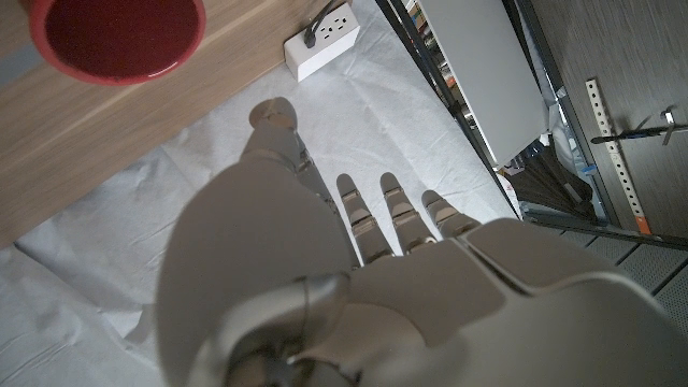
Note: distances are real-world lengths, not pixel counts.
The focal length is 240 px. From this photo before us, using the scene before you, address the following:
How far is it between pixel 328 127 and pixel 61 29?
1.281ft

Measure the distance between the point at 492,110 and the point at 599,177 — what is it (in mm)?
753

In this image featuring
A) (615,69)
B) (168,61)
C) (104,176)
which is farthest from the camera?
(615,69)

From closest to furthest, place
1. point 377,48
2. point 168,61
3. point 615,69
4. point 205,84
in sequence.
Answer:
point 168,61 < point 205,84 < point 377,48 < point 615,69

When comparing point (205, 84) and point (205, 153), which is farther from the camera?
point (205, 153)

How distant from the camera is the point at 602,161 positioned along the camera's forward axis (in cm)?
136.2

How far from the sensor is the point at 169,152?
461 mm

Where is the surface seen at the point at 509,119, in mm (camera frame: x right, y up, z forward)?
(981, 471, 1423)

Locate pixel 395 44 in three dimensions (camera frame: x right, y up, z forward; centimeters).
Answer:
(11.1, 33.0, 53.1)

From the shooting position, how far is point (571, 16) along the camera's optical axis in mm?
1177

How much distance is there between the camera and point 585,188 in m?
1.552

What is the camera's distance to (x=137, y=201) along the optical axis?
1.557 feet

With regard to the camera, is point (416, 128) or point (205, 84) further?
point (416, 128)

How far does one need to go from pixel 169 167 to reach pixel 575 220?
2.431 metres

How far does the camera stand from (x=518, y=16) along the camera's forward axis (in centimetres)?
135.9

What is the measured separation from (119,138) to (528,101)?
1884mm

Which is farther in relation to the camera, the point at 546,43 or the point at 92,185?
the point at 546,43

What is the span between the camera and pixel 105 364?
0.479 m

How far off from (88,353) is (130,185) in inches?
12.45

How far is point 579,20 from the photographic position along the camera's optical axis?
45.63 inches

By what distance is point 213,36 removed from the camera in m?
0.307

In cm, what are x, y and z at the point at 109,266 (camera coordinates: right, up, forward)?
(-46.3, -10.9, 46.6)

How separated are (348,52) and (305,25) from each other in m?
0.124
